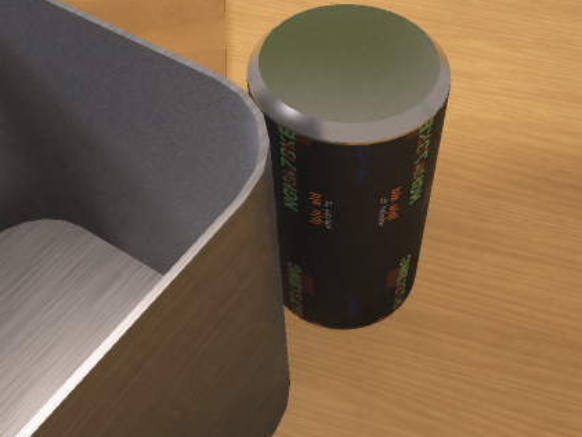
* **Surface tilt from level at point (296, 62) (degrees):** 0°
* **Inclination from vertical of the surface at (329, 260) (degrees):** 0°
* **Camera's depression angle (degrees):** 53°
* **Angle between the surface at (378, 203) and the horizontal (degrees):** 90°
